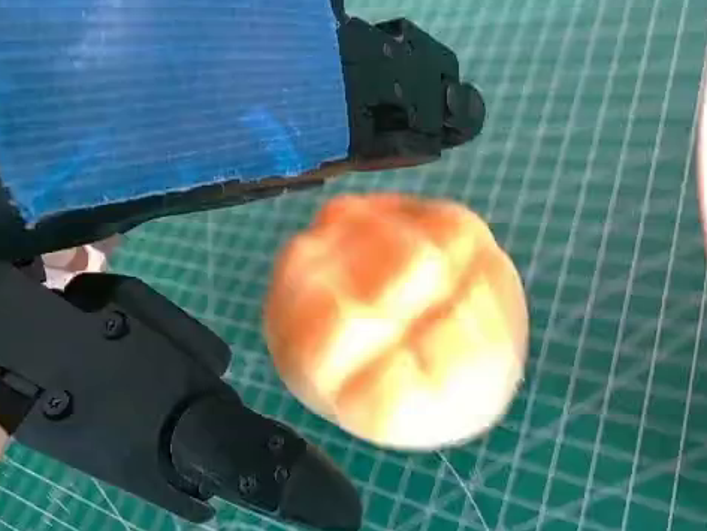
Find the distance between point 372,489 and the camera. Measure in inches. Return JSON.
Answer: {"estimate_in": 6.9}
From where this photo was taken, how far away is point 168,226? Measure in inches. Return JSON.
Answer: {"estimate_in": 10.5}
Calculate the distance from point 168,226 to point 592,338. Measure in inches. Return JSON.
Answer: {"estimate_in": 7.3}
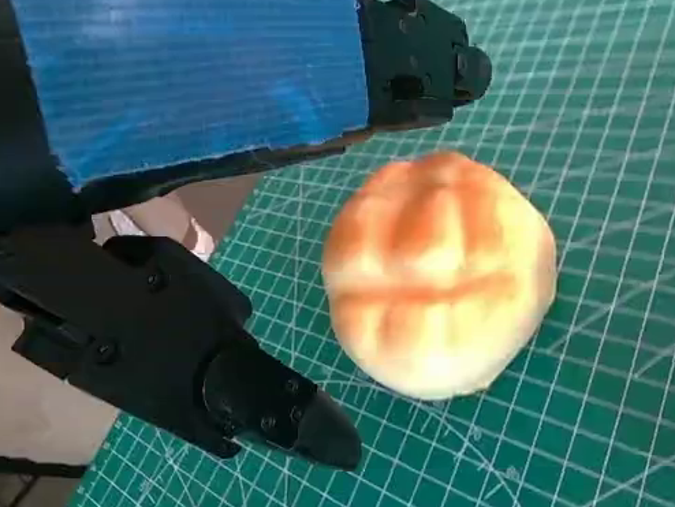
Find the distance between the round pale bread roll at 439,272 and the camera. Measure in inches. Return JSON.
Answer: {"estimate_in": 6.0}
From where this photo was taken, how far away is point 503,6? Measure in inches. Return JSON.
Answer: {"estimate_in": 10.3}
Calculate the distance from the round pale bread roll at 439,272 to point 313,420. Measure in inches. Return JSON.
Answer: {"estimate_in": 2.5}
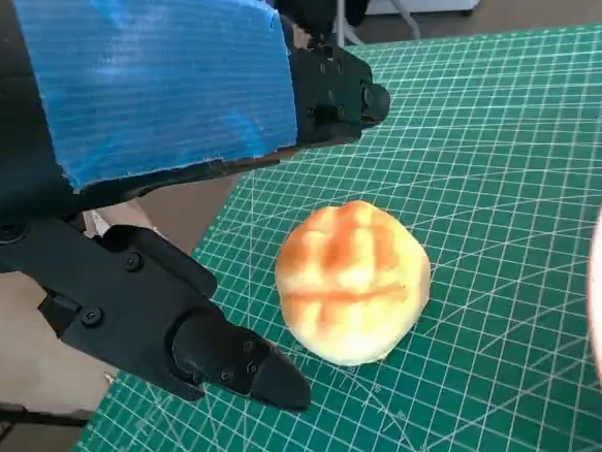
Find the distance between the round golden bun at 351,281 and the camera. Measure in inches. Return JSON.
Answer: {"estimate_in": 7.1}
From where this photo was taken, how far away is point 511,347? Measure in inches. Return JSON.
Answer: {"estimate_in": 7.1}
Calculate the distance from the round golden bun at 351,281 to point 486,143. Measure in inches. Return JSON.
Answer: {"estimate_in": 5.3}
